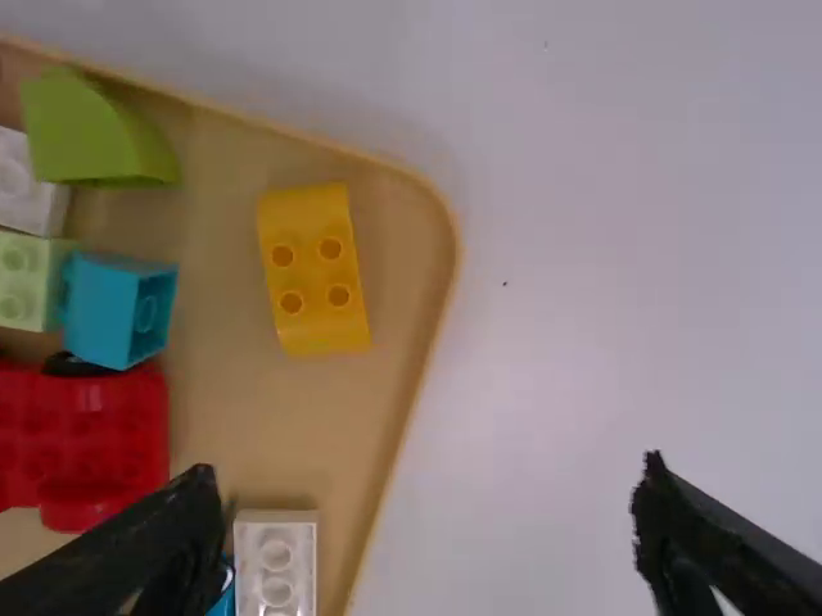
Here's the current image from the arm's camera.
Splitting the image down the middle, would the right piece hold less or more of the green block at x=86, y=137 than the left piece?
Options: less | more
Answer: less
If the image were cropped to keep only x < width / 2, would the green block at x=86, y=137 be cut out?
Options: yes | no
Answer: no
